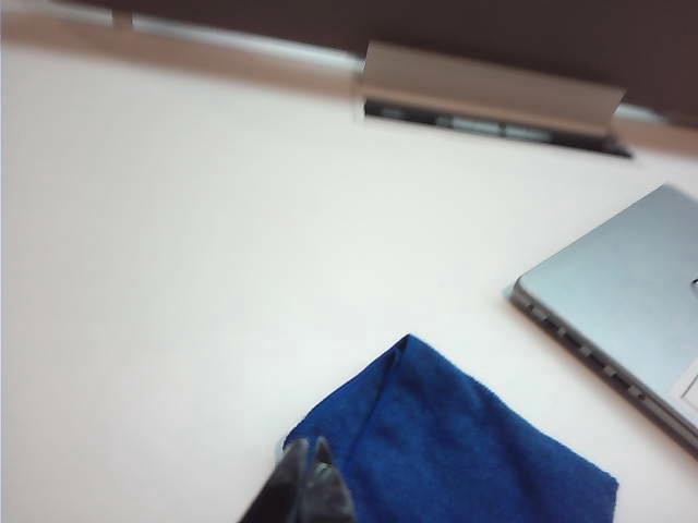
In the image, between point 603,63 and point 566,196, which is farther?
point 603,63

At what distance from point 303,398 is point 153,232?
0.19 meters

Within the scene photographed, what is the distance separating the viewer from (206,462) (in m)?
0.28

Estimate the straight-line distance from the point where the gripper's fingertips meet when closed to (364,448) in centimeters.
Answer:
20.4

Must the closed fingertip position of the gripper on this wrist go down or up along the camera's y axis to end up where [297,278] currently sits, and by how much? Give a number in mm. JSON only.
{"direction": "up", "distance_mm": 26}

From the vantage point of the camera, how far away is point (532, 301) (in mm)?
402

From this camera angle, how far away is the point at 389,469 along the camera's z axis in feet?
0.92

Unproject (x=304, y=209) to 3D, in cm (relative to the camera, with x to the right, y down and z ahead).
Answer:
(-5.0, -5.0, 46.0)

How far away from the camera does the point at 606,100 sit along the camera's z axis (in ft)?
2.41

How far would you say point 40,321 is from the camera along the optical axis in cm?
31.9

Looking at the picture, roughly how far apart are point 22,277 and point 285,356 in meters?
0.19

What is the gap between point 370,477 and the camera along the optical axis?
27.4cm

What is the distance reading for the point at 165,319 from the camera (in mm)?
339

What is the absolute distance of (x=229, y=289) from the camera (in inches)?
14.59

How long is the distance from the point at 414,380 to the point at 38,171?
14.40 inches

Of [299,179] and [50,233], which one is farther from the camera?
[299,179]

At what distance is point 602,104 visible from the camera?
28.99 inches

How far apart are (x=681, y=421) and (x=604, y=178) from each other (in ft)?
1.22

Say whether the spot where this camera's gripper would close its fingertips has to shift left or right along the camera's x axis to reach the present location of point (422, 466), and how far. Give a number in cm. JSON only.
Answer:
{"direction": "right", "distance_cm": 4.6}

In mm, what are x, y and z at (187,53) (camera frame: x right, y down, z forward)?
(-227, -278, 661)

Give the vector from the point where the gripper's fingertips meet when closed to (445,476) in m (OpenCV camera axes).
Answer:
(0.059, 0.085, 0.190)

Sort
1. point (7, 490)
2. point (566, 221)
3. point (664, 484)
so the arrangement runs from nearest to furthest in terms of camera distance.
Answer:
point (7, 490), point (664, 484), point (566, 221)

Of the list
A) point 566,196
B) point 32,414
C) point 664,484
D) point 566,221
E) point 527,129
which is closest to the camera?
point 32,414

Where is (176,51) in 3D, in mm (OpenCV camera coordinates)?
(-241, -280, 660)

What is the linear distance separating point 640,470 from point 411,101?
0.53 m

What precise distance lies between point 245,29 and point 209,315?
1.659 ft
